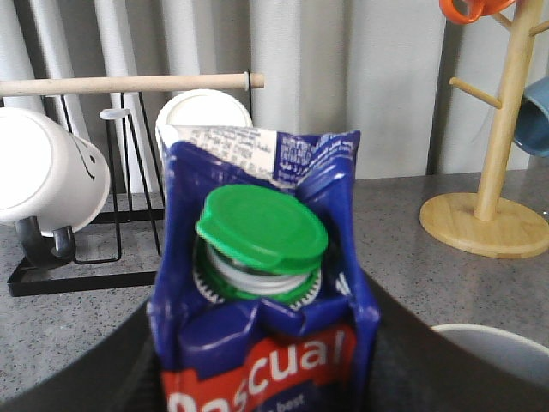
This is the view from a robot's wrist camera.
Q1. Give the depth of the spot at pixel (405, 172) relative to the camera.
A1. I'd estimate 60.9 cm.

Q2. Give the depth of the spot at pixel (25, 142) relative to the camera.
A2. I'd estimate 30.5 cm.

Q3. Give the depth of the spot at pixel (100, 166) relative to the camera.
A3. I'd estimate 36.9 cm.

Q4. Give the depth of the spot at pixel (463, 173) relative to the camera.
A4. I'd estimate 61.1 cm.

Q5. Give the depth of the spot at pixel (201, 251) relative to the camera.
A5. I'd estimate 8.9 cm.

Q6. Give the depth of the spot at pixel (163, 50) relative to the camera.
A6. I'd estimate 51.8 cm.

